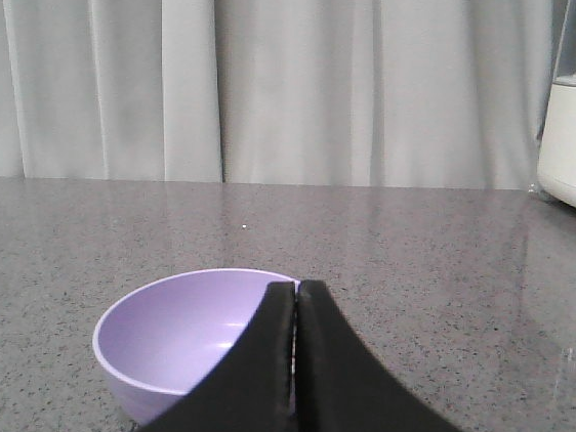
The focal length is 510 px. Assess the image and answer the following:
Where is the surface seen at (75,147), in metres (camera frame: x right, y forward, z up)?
(-0.345, 0.831, 0.111)

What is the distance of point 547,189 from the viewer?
2.272 feet

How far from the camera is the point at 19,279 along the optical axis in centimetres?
48.2

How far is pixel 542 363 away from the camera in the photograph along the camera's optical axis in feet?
1.164

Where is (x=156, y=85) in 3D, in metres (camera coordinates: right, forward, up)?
(-0.206, 0.792, 0.205)

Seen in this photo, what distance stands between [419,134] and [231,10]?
0.344 metres

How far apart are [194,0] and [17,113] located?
1.095 feet

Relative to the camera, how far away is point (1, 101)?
81.6 cm

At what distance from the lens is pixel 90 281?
47.8 cm

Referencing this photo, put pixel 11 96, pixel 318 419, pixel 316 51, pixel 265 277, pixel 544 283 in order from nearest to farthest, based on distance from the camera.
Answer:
pixel 318 419
pixel 265 277
pixel 544 283
pixel 316 51
pixel 11 96

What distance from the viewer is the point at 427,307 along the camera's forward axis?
42.9cm

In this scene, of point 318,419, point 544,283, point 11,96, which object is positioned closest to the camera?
point 318,419

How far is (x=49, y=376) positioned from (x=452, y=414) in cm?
25.5

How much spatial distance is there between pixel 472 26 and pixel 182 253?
52.5 cm

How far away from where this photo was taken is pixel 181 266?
1.666 feet

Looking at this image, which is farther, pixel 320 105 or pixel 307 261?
pixel 320 105

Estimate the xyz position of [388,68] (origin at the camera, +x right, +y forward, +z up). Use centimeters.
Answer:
(15.4, 76.4, 22.6)

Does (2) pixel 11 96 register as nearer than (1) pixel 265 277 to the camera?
No

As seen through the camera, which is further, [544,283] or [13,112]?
[13,112]

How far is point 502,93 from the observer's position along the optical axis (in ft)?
2.500

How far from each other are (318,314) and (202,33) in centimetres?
71.3

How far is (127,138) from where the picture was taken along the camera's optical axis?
811mm

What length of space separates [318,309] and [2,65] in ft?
2.852
